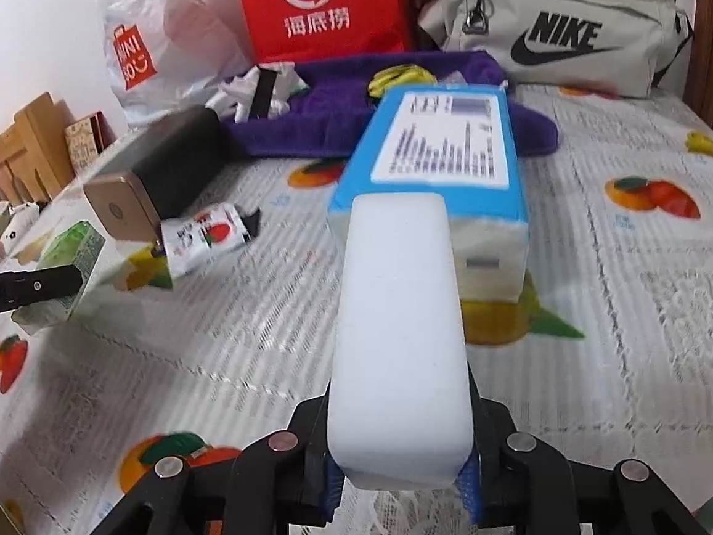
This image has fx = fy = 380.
<question>How far apart are the blue tissue pack at pixel (430, 138) and the white sponge block at pixel (399, 428) in real space, point to point?
A: 334 mm
B: 75 mm
C: 159 mm
D: 36 mm</question>
<answer>C</answer>
<question>Depth to the grey Nike bag, please.
A: 1256 mm
B: 192 mm
C: 671 mm
D: 359 mm</question>
<answer>D</answer>
<question>I'm curious how wide the white sponge block is.
A: 33 mm
B: 10 mm
C: 18 mm</question>
<answer>A</answer>
<question>Next: the blue tissue pack or the white sponge block, which is closer to the camera?
A: the white sponge block
B: the blue tissue pack</question>
<answer>A</answer>
